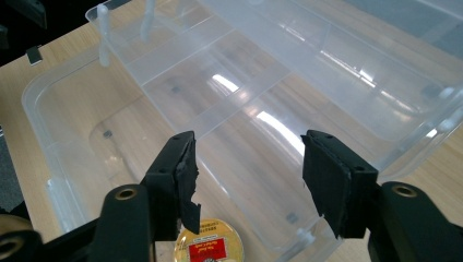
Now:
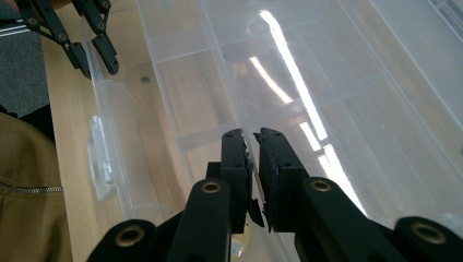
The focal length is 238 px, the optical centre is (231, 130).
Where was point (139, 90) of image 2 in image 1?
[103, 145]
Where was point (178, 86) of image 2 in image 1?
[140, 129]
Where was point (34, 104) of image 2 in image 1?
hidden
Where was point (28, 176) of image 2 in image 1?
out of view
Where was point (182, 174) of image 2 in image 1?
hidden
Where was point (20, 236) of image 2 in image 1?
out of view
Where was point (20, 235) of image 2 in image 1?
out of view
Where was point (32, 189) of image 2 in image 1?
out of view
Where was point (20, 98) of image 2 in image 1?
[13, 197]
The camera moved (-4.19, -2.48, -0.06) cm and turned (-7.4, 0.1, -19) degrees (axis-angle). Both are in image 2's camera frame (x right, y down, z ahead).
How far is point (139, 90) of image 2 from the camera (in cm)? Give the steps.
Same point in image 1: (103, 145)
Lens distortion: small
Corrected for the turn = (103, 145) rotated by (7.4, -0.1, 19) degrees = (108, 72)
Disparity in x = 108 - 139 = -31 px
Pixels from centre = 108 - 231 = -123 px
Depth = (focal length * move right - pixels from centre * move ahead) / disparity = (238 * (-4.19) - (-123) * (-0.06)) / (-31) = (-997.22 - 7.38) / (-31) = -1004.6 / (-31) = 32.4 cm
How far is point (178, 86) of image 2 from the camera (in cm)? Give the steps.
Same point in image 1: (140, 129)
Lens distortion: small
Corrected for the turn = (140, 129) rotated by (7.4, -0.1, 19) degrees = (148, 68)
Disparity in x = 148 - 178 = -30 px
Pixels from centre = 148 - 231 = -83 px
Depth = (focal length * move right - pixels from centre * move ahead) / disparity = (238 * (-4.19) - (-83) * (-0.06)) / (-30) = (-997.22 - 4.98) / (-30) = -1002.2 / (-30) = 33.4 cm
